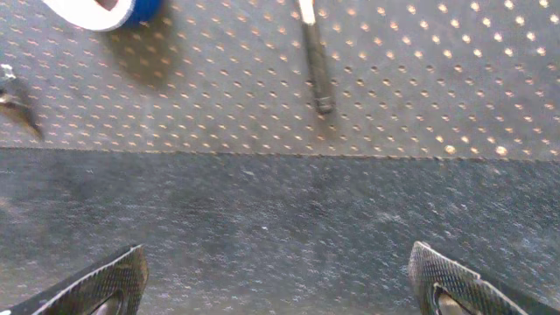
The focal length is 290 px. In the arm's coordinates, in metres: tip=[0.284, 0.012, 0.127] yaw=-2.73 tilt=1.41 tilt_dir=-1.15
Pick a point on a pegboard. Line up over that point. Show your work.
Pegboard: at (189, 83)
Where the gripper would land: below the picture
Gap right in the picture ≈ -0.107 m
Gap up in the picture ≈ 0.243 m
Picture right, in the arm's axes = (cos(yaw), sin(yaw)) = (cos(-2.73), sin(-2.73)) = (-0.916, -0.400)
Picture up, in the arm's axes = (-sin(yaw), cos(yaw)) = (0.400, -0.916)
Move = gap right × picture right + gap up × picture up = -0.107 × (-0.916, -0.400) + 0.243 × (0.400, -0.916) = (0.195, -0.180) m
Goal = tip + move = (0.284, 0.012) + (0.195, -0.180) = (0.479, -0.168) m
Length of the move = √(0.195² + (-0.180)²) = 0.265 m
Lined up before the move (within 0.02 m)? 0.265 ≥ 0.02, so no
